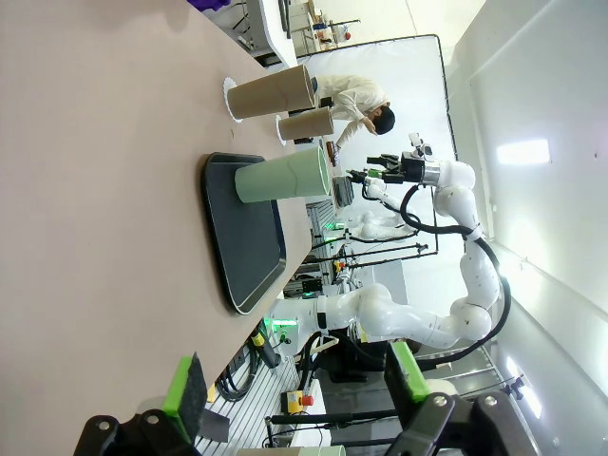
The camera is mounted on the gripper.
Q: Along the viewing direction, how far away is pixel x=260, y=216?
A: around 73.7 centimetres
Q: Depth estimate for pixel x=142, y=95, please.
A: around 35.6 centimetres
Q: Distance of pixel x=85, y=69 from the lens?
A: around 25.9 centimetres
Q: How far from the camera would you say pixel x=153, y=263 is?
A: around 34.7 centimetres
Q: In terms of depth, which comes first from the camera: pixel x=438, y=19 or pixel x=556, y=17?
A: pixel x=556, y=17
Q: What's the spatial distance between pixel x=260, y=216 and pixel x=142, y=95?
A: around 41.4 centimetres
